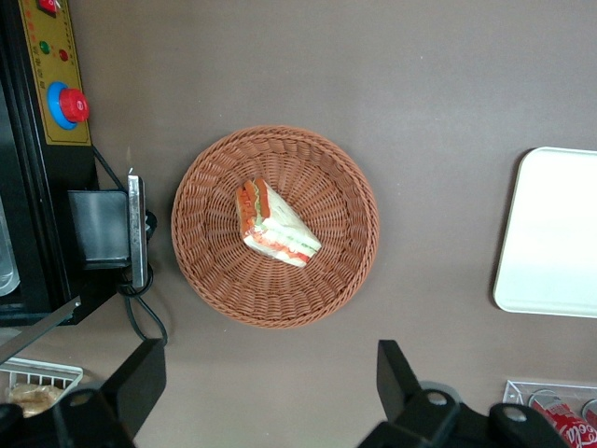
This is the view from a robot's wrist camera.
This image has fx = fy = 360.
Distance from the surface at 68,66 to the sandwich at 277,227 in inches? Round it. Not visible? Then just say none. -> 14 inches.
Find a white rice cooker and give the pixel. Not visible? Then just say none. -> none
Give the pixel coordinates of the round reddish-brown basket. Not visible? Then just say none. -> 345,271
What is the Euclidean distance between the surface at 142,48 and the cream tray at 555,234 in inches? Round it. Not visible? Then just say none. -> 27 inches.
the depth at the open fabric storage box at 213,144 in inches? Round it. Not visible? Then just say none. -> none
